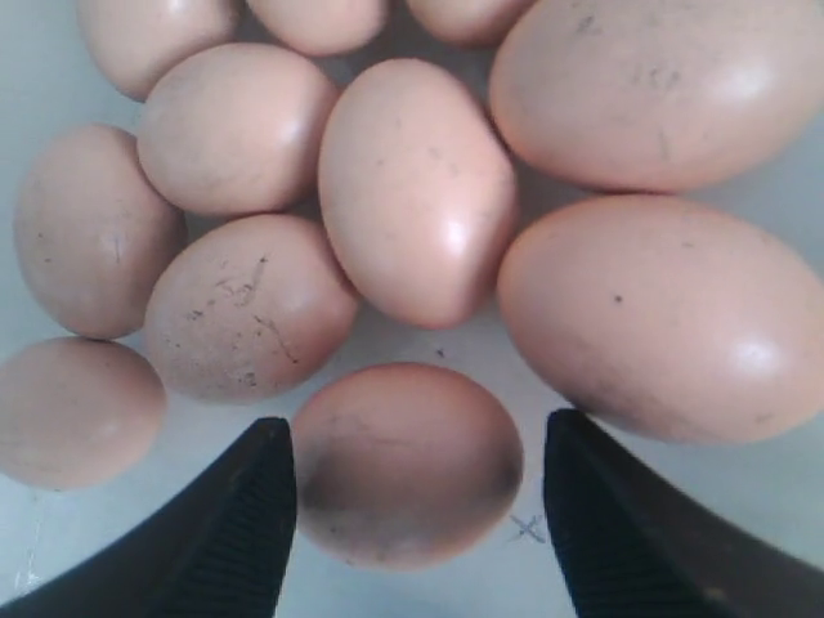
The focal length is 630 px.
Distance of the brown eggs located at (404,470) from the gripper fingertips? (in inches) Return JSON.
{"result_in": 0.4}
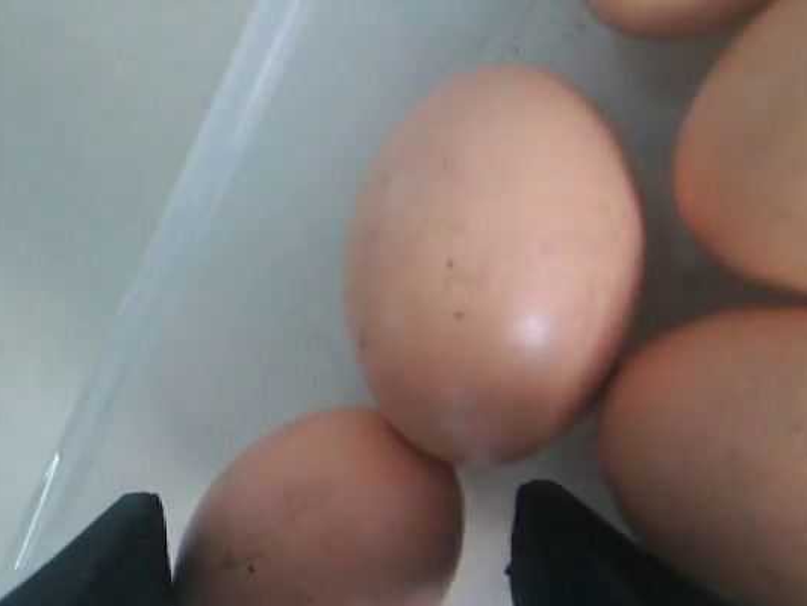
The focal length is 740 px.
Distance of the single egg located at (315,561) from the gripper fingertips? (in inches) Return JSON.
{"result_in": 0.8}
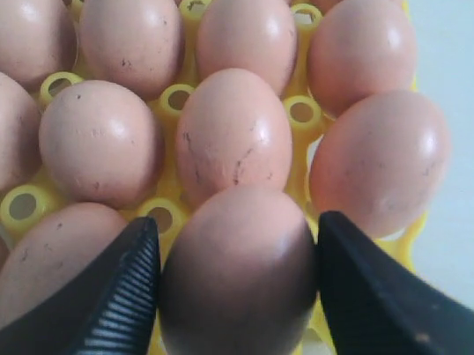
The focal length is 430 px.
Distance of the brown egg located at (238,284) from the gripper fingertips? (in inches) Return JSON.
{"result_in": 0.9}
